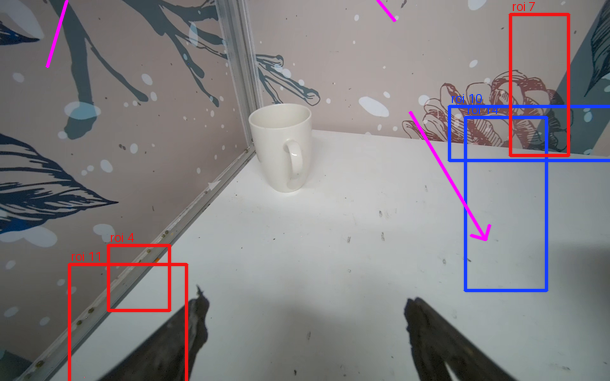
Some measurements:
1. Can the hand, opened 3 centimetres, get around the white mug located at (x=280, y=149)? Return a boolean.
False
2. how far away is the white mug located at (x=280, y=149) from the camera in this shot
26.0 centimetres
